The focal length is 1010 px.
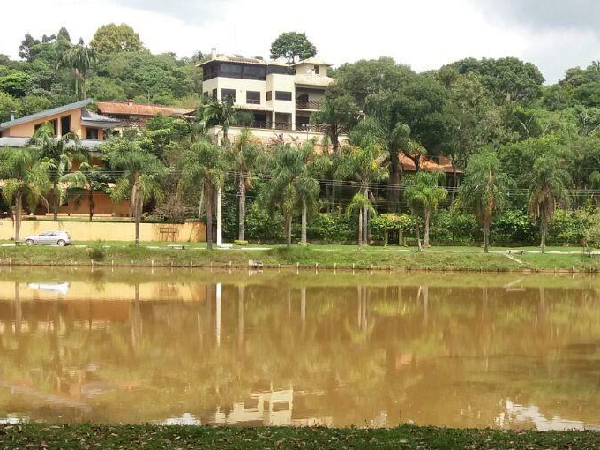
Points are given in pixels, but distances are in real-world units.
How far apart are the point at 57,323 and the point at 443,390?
44.8 feet

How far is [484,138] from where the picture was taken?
251ft

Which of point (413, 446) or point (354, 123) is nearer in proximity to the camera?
point (413, 446)

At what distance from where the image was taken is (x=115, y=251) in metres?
54.8

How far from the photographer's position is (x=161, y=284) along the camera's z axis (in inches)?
1671

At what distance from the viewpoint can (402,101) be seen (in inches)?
2830

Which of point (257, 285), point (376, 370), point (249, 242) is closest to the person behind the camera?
point (376, 370)

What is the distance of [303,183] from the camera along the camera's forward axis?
5745cm

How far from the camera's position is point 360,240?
209ft

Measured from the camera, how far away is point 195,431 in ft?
33.5

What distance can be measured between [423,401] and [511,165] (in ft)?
183

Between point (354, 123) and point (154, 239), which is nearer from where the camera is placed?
point (154, 239)

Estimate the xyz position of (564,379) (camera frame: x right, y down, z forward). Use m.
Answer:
(4.89, 2.86, 18.15)

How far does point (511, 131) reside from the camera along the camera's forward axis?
7914cm

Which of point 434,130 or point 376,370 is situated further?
point 434,130

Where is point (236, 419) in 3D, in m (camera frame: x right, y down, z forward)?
(-0.90, 2.77, 14.43)

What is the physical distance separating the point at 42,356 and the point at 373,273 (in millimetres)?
31317

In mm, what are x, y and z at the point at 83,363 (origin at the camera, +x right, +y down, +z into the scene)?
(-4225, 2735, 20379)

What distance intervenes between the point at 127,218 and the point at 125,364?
1973 inches

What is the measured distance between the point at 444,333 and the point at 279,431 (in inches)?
633

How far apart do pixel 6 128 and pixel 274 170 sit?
2747 cm

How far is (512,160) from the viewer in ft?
229

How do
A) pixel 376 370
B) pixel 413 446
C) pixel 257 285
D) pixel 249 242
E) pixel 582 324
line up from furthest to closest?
pixel 249 242 > pixel 257 285 > pixel 582 324 > pixel 376 370 > pixel 413 446
